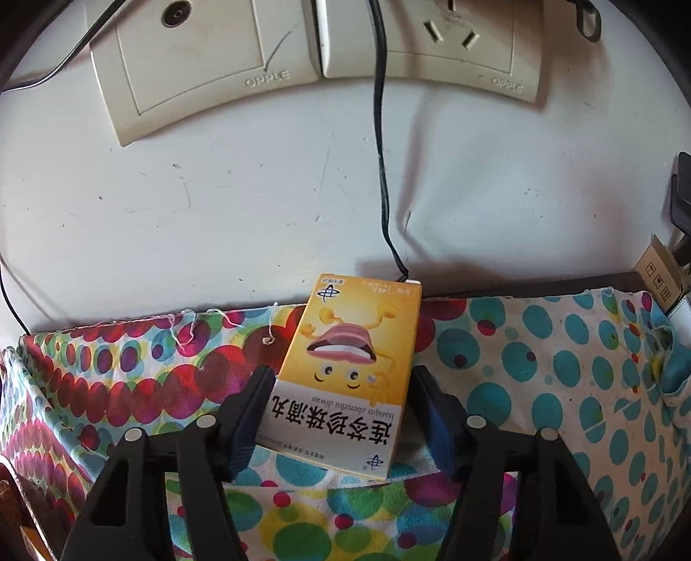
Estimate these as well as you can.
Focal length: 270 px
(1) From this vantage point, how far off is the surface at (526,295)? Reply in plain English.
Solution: The surface at (526,295) sits about 148 mm away.
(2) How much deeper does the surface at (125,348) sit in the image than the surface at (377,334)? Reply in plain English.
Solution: 42 mm, approximately.
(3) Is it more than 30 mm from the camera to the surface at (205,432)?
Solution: Yes.
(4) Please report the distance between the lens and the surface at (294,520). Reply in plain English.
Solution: 86 mm, roughly.
